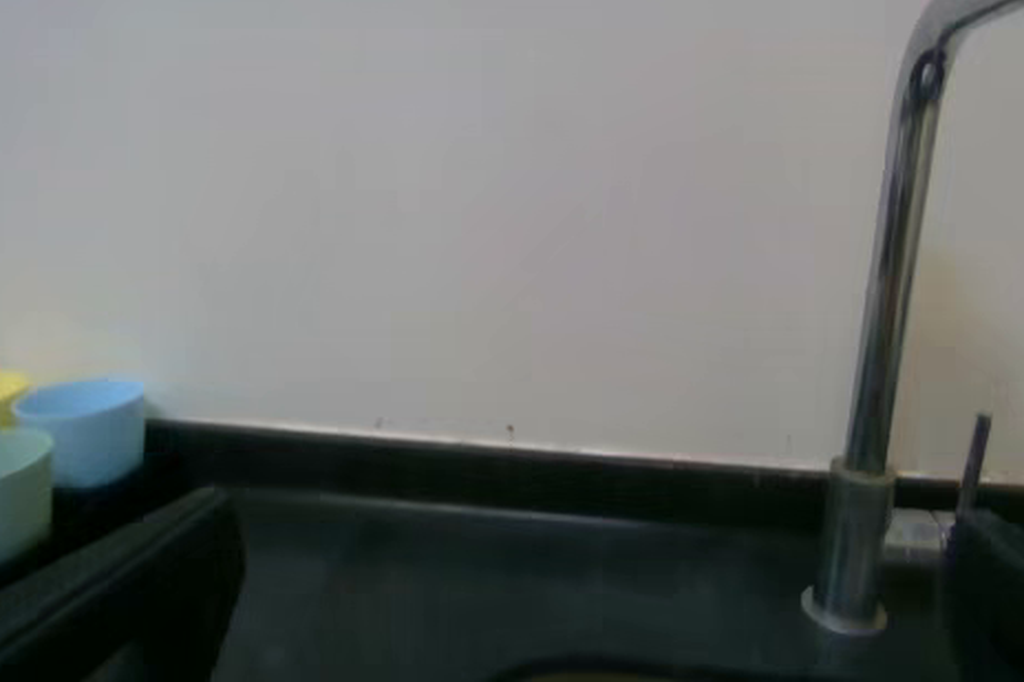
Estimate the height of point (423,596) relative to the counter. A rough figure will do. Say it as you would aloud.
Zero inches.
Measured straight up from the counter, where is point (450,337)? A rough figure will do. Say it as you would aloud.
Five inches.
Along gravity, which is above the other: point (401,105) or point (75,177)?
Point (401,105).
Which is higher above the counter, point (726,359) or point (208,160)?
Point (208,160).
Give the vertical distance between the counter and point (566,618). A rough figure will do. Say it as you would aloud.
Zero inches.
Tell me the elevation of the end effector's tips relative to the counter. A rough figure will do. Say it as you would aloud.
Nine inches.
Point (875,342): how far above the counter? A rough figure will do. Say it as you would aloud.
Seven inches.
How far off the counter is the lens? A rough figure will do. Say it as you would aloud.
Eleven inches.
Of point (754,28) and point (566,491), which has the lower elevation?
Point (566,491).
